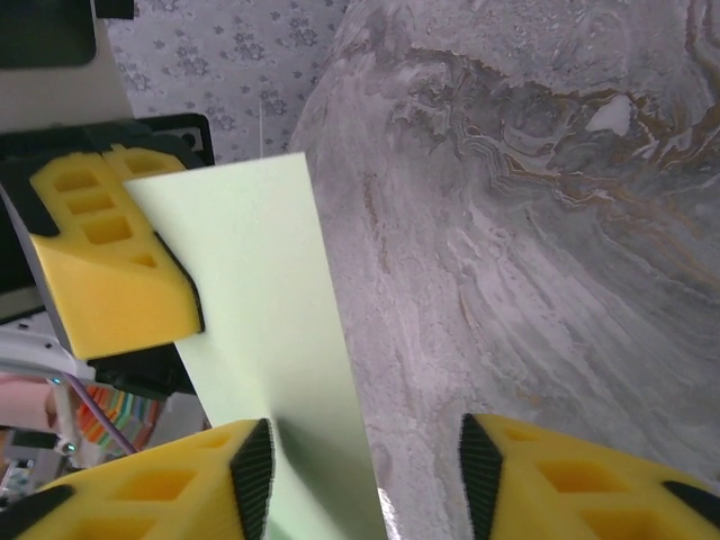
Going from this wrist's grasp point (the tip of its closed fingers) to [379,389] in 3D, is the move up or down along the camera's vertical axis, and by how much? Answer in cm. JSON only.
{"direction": "down", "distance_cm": 4.0}

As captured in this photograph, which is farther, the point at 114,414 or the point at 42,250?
the point at 114,414

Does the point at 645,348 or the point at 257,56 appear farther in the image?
the point at 257,56

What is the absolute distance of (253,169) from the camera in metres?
0.08

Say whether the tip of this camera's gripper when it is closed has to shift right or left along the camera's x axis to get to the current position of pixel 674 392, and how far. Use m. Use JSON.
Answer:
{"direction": "right", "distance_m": 0.100}

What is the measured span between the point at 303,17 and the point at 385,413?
634mm

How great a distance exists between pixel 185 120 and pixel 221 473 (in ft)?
0.49

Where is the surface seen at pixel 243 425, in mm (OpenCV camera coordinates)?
(-23, 30, 84)

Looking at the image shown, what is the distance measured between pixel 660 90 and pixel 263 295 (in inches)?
7.19

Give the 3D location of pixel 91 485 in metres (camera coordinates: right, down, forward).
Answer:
(-0.040, 0.032, 0.064)

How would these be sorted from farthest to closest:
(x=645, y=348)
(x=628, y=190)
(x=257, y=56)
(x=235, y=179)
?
1. (x=257, y=56)
2. (x=628, y=190)
3. (x=645, y=348)
4. (x=235, y=179)

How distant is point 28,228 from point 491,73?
0.27 meters

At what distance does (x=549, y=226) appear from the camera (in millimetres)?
203

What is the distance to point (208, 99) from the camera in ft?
2.20

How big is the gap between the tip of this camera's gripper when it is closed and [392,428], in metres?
0.17

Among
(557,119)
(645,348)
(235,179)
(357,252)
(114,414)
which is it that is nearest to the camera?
(235,179)

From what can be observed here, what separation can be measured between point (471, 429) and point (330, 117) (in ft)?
1.64

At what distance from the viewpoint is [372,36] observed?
0.49 m

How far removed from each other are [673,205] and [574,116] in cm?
7.3

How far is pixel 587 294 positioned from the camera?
0.578ft

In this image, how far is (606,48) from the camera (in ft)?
0.67

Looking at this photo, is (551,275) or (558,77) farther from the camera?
(558,77)

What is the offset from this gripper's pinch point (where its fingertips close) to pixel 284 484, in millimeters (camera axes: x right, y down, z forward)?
(-20, 18, 16)

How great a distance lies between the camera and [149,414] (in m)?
0.83

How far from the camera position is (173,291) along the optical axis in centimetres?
10.2

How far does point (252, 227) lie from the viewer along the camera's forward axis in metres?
0.08

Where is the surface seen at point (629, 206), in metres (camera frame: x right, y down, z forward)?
(0.106, -0.025, 0.172)
